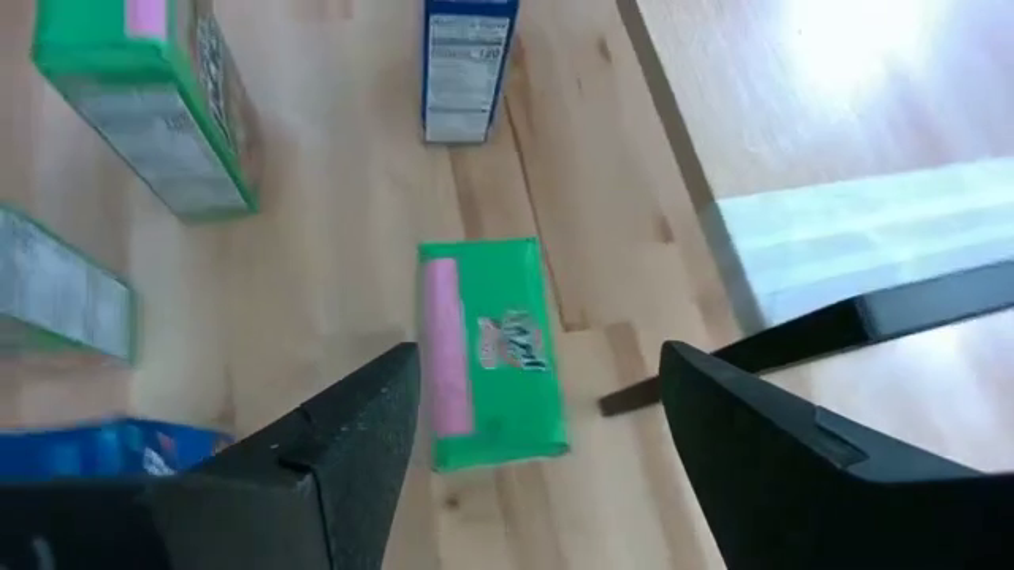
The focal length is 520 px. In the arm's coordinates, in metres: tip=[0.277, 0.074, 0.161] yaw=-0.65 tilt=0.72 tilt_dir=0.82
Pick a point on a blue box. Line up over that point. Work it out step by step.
Blue box: pixel (469, 24)
Going straight down, the gripper lands at: (527, 398)
Offset right in the picture ≈ -0.019 m
Offset up in the picture ≈ 0.170 m
Picture right, in the arm's axes = (cos(yaw), sin(yaw)) = (cos(-0.65), sin(-0.65)) = (0.796, -0.605)
Picture up, in the arm's axes = (-sin(yaw), cos(yaw)) = (0.605, 0.796)
Move = offset right × picture right + offset up × picture up = -0.019 × (0.796, -0.605) + 0.170 × (0.605, 0.796) = (0.088, 0.147) m
New position = tip + move = (0.277, 0.074) + (0.088, 0.147) = (0.365, 0.221) m
Length of the move = √(0.088² + 0.147²) = 0.171 m
Lined up before moving (within 0.02 m)? 0.171 ≥ 0.02, so no
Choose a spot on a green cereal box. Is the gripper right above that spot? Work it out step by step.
Green cereal box: pixel (68, 314)
Going straight down, the gripper lands at: (527, 398)
Offset right in the picture ≈ -0.176 m
Offset up in the picture ≈ 0.040 m
Picture right, in the arm's axes = (cos(yaw), sin(yaw)) = (cos(-0.65), sin(-0.65)) = (0.796, -0.605)
Picture up, in the arm's axes = (-sin(yaw), cos(yaw)) = (0.605, 0.796)
Move = offset right × picture right + offset up × picture up = -0.176 × (0.796, -0.605) + 0.040 × (0.605, 0.796) = (-0.116, 0.138) m
New position = tip + move = (0.277, 0.074) + (-0.116, 0.138) = (0.161, 0.212) m
Length of the move = √((-0.116)² + 0.138²) = 0.180 m
Lined up (within 0.02 m)? 0.180 ≥ 0.02, so no
